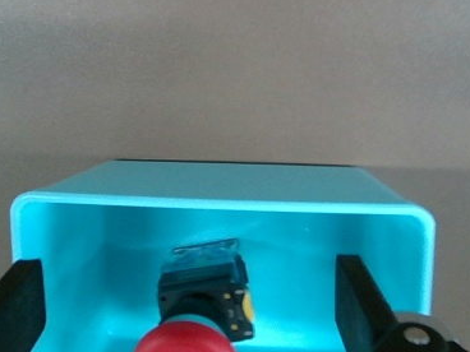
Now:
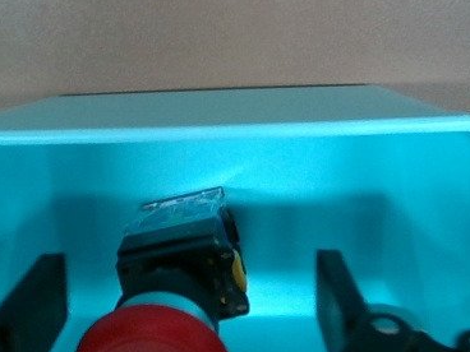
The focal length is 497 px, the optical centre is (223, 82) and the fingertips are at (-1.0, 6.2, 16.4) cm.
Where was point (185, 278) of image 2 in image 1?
[209, 306]
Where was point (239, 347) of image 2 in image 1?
out of view
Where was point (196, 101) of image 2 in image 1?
[222, 173]
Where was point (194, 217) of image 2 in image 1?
[216, 261]
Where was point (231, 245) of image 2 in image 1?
[243, 284]
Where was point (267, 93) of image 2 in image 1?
[276, 168]
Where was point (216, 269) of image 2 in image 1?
[231, 302]
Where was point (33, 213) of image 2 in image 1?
[91, 254]
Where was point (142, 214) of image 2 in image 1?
[174, 257]
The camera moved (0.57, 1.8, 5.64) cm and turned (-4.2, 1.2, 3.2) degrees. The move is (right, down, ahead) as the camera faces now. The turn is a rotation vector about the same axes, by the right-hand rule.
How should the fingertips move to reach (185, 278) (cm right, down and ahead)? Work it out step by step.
Match in image 1: (209, 306)
Lens distortion: small
With the camera's turn undone = (209, 306) rotated by (4.2, -1.2, -3.2) degrees = (210, 264)
Shift in x = 210 − 185 = 25 px
Pixels from centre = 210 − 223 = -13 px
Depth = (focal length × move right − pixels from centre × move ahead) / shift = (497 × 0.57 − (-13) × 5.64) / 25 = (283.29 − (-73.32)) / 25 = 356.61 / 25 = 14.3 cm
Right of the camera = (x − centre x) × depth / focal length = (185 − 223) × 14.3 / 497 = -1.1 cm
Down from the camera = (y − centre y) × depth / focal length = (278 − 82) × 14.3 / 497 = 5.6 cm
Offset = (right, down, depth) − fingertips = (-1.1, 5.6, 14.3) − (-1.0, 6.2, 16.4) = (-0.1, -0.6, -2.1) cm
Between the fingers? yes
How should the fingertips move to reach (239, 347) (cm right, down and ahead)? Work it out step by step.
Match in image 1: out of view, so can't triangulate
Estimated depth ≈ 18.2 cm
Right of the camera = (x − centre x) × depth / focal length = (239 − 223) × 18.2 / 497 = 0.6 cm
Down from the camera = (y − centre y) × depth / focal length = (347 − 82) × 18.2 / 497 = 9.7 cm
Offset = (right, down, depth) − fingertips = (0.6, 9.7, 18.2) − (-1.0, 6.2, 16.4) = (1.6, 3.5, 1.8) cm
Between the fingers? no
